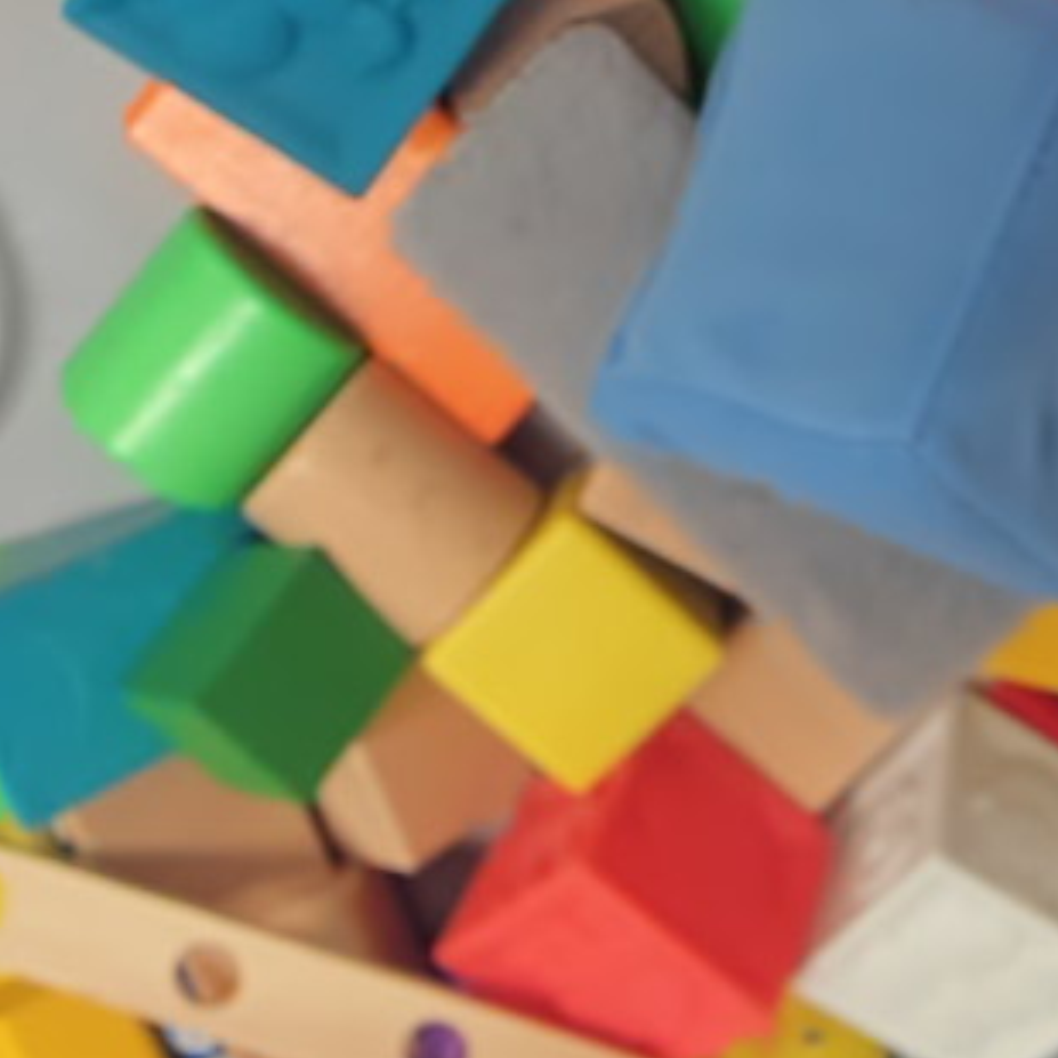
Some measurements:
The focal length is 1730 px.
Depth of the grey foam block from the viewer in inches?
11.3 inches.
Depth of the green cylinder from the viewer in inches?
12.8 inches.
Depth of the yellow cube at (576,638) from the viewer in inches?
13.7 inches.
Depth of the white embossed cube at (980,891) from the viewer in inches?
13.7 inches.
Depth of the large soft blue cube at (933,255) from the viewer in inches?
9.8 inches.
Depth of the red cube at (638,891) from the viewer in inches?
13.5 inches.
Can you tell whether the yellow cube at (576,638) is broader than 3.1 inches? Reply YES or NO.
NO.
